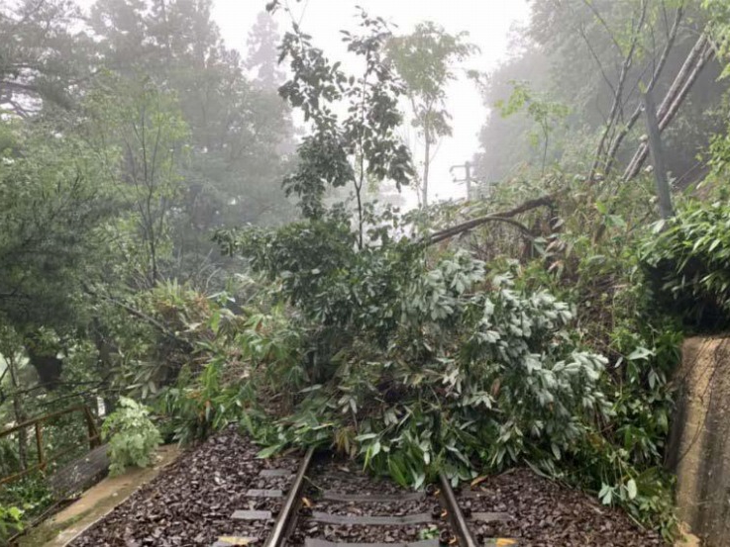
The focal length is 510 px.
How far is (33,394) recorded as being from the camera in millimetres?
13704

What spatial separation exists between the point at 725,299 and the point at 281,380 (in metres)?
5.41

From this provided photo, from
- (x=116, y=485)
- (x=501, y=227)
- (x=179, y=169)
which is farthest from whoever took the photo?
(x=179, y=169)

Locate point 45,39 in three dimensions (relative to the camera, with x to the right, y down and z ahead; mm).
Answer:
(-8476, -6235, 13939)

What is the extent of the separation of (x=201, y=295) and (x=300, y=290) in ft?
11.6

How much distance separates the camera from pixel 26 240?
6.09m

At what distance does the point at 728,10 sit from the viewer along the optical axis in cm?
619

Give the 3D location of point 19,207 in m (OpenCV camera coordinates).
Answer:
(-4.01, -0.77, 6.12)

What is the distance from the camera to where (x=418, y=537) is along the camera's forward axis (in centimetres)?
392

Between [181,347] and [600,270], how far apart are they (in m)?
6.87

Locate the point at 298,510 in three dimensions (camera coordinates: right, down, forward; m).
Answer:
(-0.58, 2.09, 4.49)

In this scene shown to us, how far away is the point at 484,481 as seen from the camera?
4.86 metres

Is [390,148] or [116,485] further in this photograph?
[390,148]

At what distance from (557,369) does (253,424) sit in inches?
153

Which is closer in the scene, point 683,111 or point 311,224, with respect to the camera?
point 311,224

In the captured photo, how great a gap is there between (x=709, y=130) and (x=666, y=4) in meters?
11.4

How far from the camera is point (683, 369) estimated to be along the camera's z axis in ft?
15.1

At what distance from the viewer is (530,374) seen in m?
4.87

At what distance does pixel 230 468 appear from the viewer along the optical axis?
18.0 feet

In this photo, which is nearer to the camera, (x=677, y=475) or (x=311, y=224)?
(x=677, y=475)

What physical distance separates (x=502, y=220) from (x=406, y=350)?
3064mm

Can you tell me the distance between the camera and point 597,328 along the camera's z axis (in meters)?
6.01

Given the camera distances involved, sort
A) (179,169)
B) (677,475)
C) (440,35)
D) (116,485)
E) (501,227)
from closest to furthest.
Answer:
1. (677,475)
2. (116,485)
3. (501,227)
4. (440,35)
5. (179,169)
